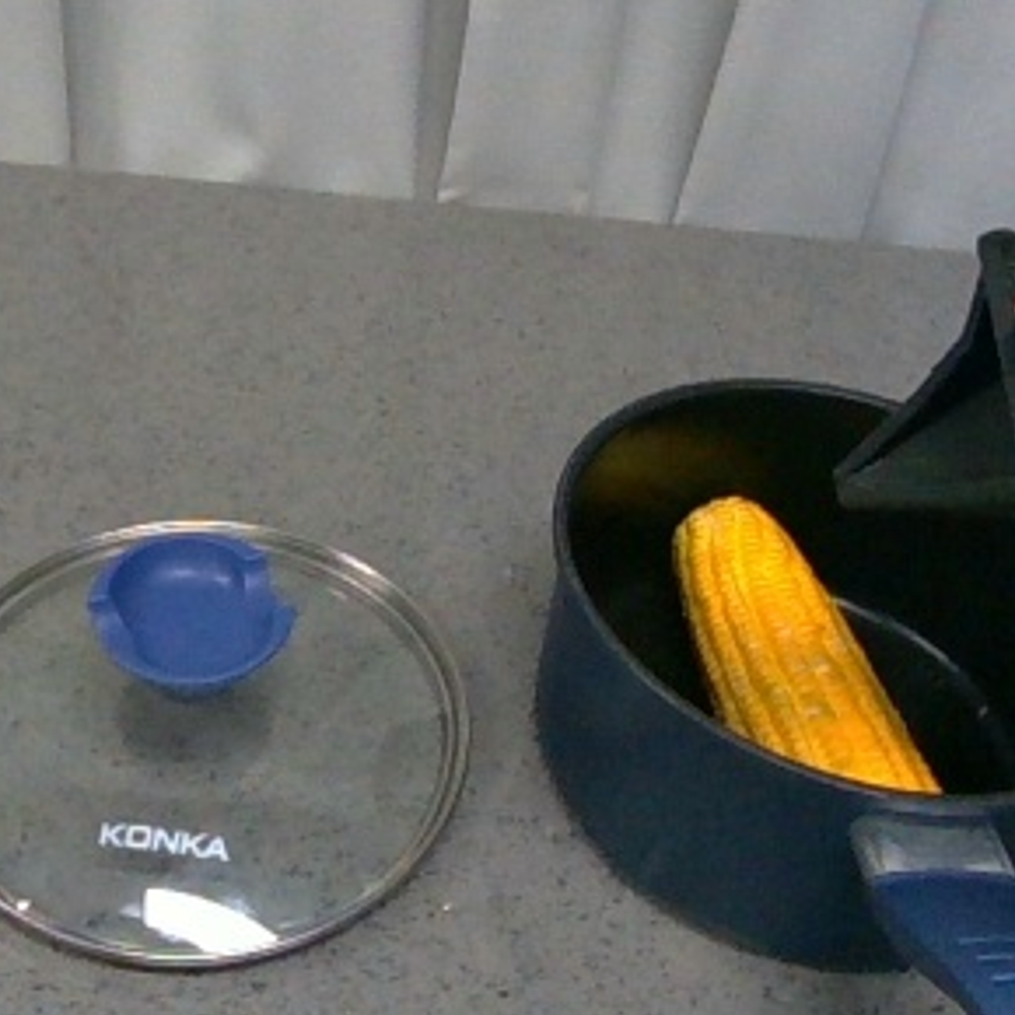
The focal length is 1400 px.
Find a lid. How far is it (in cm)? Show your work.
Position in the image: (190, 740)
Endpoints: (192, 523), (192, 967)
Apparent span = 967 - 523 = 444 px
Actual span ≈ 12.7 cm
Distance from the camera = focal length * actual span / apparent span = 1400 * 12.7 / 444 = 40.0 cm
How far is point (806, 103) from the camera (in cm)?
69.0
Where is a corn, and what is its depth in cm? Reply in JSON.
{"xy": [782, 659], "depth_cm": 40.1}
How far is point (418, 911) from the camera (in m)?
0.391
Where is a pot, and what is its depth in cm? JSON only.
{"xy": [799, 862], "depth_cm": 35.1}
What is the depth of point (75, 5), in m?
0.706
